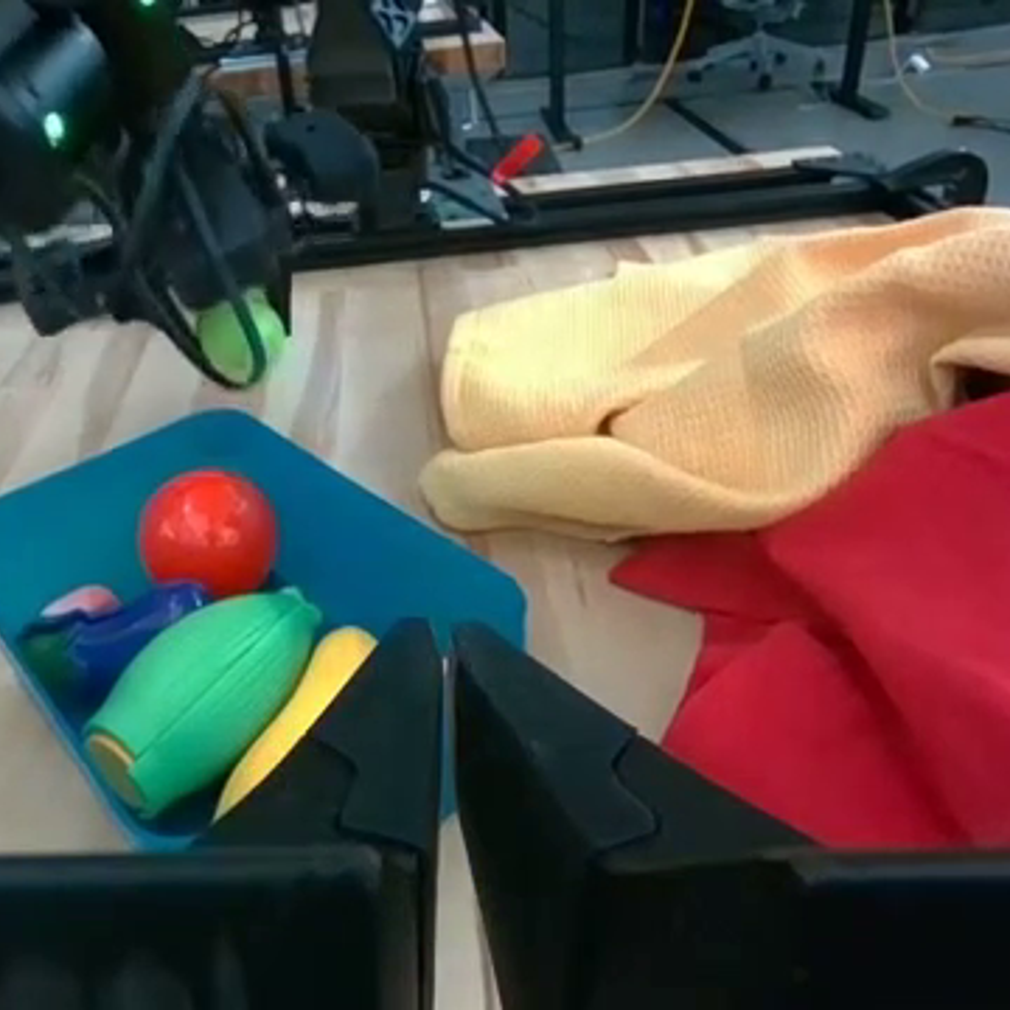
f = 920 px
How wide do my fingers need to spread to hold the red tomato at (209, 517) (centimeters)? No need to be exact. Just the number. 5
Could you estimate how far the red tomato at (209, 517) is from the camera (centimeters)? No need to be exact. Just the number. 33
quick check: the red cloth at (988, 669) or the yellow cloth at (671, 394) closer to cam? red cloth
